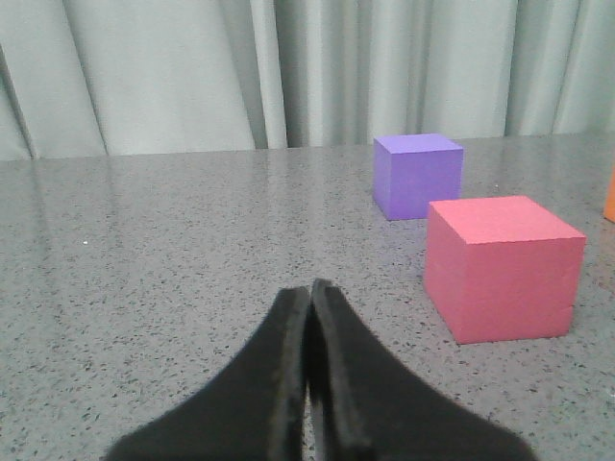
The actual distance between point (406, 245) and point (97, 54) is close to 0.474 meters.
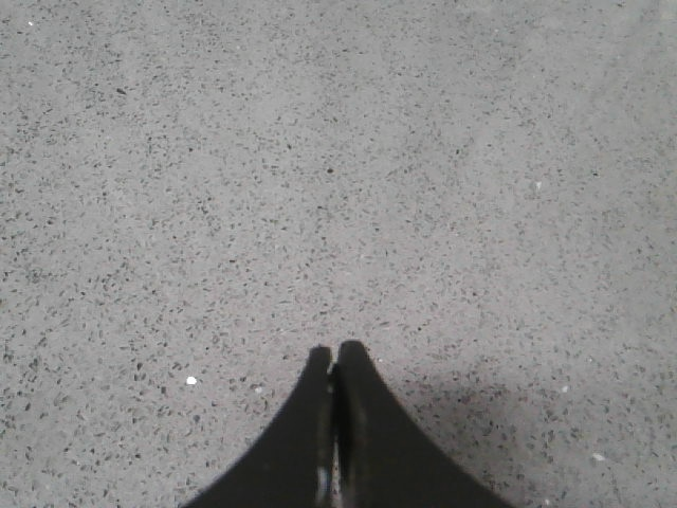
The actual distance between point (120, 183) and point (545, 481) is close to 0.235 meters.
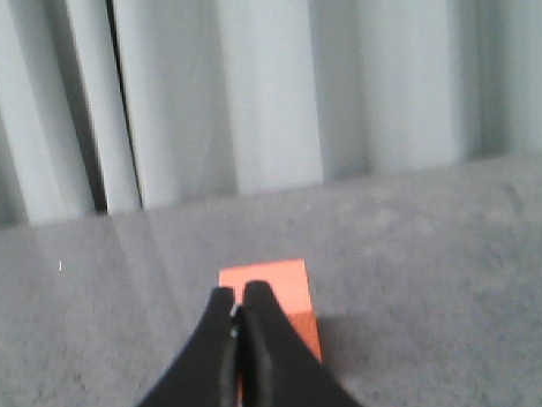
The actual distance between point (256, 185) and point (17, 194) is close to 0.331 meters.
